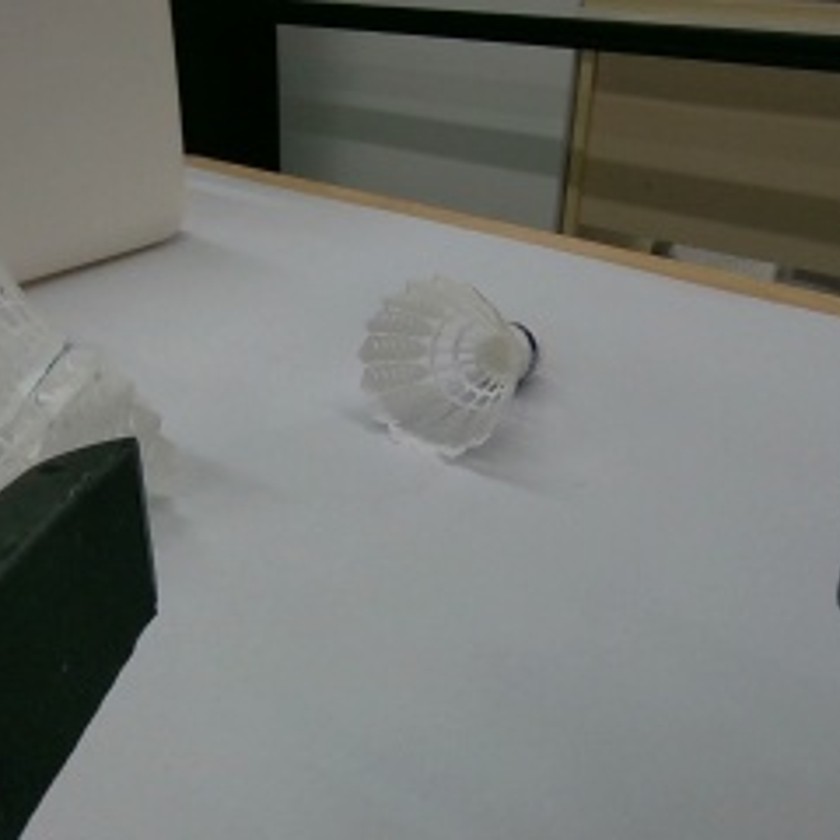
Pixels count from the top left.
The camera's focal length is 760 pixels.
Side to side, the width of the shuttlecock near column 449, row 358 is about 5.7 centimetres.
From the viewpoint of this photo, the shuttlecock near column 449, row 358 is 27.8 centimetres away.
